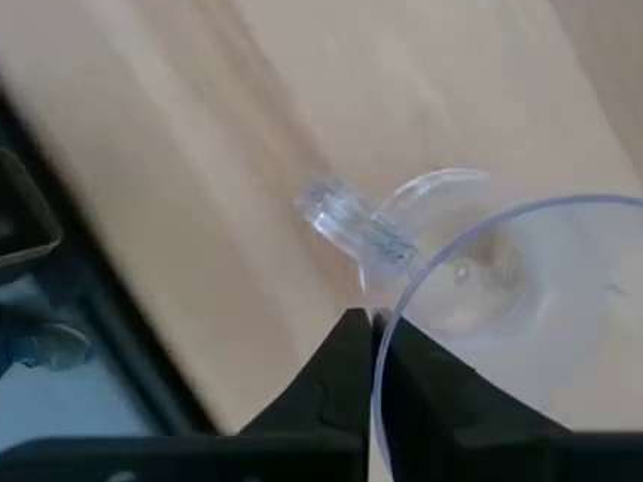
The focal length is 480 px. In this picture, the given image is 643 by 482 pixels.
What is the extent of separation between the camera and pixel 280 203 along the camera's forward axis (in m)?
0.184

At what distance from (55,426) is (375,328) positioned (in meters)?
0.170

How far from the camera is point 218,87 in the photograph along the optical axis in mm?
182

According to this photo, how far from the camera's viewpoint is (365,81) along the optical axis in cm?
17.4

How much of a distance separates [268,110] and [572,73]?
0.107 m

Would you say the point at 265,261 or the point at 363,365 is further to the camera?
the point at 265,261

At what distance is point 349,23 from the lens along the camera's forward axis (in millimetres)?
172

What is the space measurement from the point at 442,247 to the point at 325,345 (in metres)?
0.102

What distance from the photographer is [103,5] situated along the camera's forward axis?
0.601ft

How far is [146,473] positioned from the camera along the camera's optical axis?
35 mm

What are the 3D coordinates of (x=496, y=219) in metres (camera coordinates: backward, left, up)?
(-0.174, -0.063, 0.008)

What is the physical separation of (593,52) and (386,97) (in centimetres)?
7.1

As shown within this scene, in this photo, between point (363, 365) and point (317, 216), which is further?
point (317, 216)

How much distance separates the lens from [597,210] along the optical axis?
0.169 meters

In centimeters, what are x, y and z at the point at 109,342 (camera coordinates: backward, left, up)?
(-19.4, 8.5, -4.1)

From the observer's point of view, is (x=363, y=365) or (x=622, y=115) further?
(x=622, y=115)

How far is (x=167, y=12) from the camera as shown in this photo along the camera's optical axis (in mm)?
180

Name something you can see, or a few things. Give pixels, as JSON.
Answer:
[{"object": "clear glass cup", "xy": [558, 311]}]
